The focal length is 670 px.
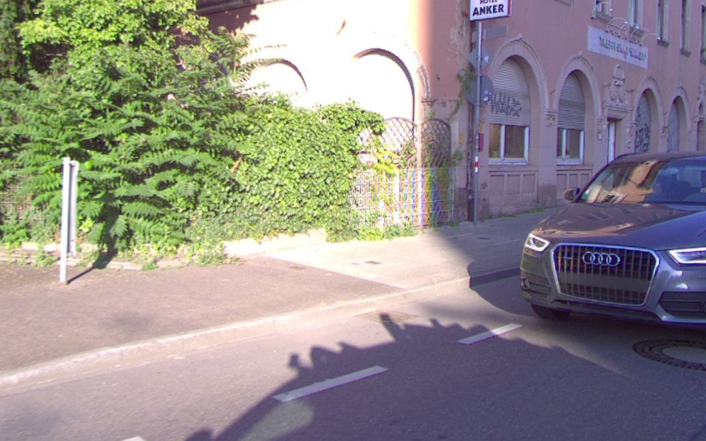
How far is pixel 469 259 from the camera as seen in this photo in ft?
31.9

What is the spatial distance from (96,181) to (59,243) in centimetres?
96

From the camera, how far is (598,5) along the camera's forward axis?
19638 mm

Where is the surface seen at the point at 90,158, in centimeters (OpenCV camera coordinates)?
(-335, -74, 818)

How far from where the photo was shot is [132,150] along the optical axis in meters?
8.71

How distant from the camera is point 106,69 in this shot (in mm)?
8284

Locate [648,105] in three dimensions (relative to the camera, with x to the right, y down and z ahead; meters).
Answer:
(9.89, -3.82, 24.04)

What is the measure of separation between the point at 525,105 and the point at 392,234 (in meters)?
6.76

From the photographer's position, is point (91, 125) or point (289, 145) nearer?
point (91, 125)

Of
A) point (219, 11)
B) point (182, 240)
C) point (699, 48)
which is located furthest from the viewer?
point (699, 48)

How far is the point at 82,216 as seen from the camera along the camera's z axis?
331 inches

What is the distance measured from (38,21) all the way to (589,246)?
23.3ft

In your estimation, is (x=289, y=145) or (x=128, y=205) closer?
(x=128, y=205)

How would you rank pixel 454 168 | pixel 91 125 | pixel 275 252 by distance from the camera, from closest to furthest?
pixel 91 125
pixel 275 252
pixel 454 168

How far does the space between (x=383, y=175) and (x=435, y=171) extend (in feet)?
4.67

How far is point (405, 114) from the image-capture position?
12.4 m

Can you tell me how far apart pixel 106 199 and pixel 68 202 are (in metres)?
1.07

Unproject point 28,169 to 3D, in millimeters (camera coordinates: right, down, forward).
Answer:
(-4250, -612, 8324)

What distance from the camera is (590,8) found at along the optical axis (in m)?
18.8

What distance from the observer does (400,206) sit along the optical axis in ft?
40.7

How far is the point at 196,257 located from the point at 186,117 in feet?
5.64

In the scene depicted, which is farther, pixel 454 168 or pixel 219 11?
pixel 219 11

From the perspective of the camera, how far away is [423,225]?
1292cm
